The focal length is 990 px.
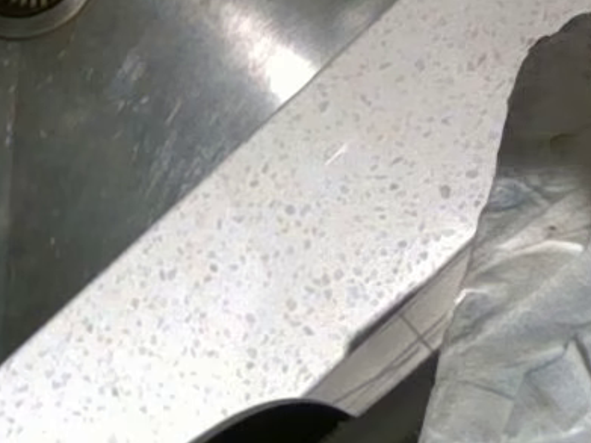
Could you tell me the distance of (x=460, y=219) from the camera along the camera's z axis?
0.415 metres

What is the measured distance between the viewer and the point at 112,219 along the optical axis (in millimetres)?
689

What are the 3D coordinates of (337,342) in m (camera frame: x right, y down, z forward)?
(0.019, 0.050, 0.427)

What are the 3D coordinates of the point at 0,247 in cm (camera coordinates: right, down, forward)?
(-18.9, 1.4, 71.5)

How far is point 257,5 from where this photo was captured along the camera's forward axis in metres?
0.649

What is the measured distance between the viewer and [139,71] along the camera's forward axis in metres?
0.680

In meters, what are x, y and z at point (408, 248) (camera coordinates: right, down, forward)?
(0.048, 0.011, 0.420)

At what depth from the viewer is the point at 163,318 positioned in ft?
1.475

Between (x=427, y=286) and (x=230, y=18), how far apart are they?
0.304 m

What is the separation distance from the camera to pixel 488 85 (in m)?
0.408

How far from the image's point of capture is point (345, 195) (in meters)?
0.426

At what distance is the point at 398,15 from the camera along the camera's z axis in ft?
1.377

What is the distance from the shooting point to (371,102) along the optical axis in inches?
16.65

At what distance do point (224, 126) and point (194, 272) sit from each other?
0.231m
